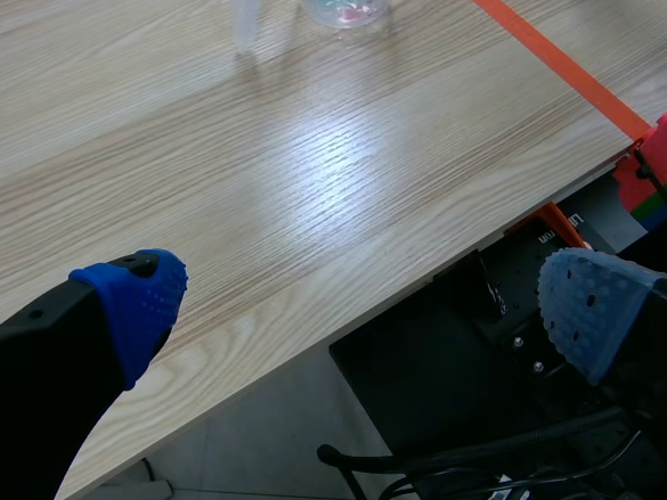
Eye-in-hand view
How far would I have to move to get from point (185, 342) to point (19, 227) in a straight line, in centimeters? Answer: 13.6 cm.
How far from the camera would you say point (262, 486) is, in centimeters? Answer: 85.3 cm.
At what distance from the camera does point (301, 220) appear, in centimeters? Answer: 28.0 cm.
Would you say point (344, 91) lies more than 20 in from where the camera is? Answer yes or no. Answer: No.
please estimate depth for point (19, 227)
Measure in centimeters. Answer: 27.7 cm.
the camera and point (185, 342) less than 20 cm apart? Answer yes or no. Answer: No.
